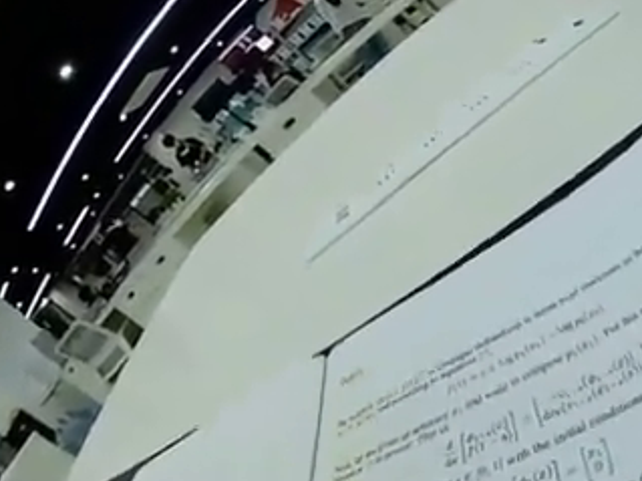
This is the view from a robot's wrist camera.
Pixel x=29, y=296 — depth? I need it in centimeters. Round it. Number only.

462

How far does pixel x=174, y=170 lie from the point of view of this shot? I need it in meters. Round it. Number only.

5.30

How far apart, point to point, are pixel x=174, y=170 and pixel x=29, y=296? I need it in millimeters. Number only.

2582

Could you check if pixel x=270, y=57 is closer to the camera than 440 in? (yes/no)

yes

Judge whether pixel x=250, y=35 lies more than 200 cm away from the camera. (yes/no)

yes

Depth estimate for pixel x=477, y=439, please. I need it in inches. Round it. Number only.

4

